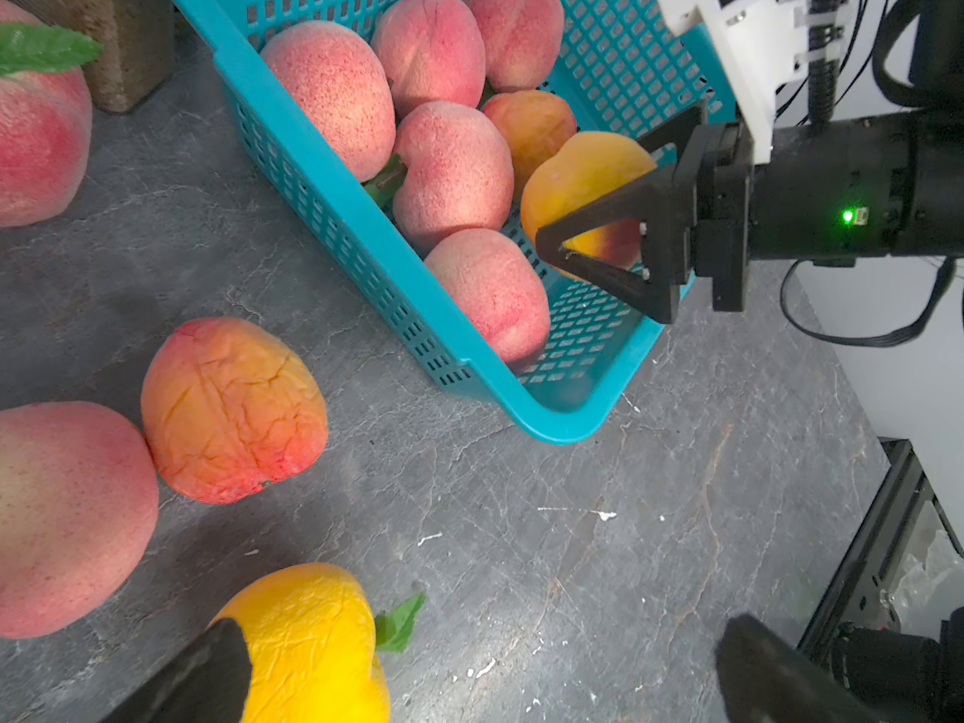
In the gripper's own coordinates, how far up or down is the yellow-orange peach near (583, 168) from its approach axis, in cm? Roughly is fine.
Up 5 cm.

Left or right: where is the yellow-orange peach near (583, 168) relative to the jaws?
Right.

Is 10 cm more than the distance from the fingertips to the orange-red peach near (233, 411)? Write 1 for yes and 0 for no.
0

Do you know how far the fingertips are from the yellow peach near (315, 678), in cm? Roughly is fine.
Approximately 11 cm.

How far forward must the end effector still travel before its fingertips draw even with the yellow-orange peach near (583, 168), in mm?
Approximately 207 mm.

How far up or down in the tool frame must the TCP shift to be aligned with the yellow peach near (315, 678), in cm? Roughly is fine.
Down 8 cm.

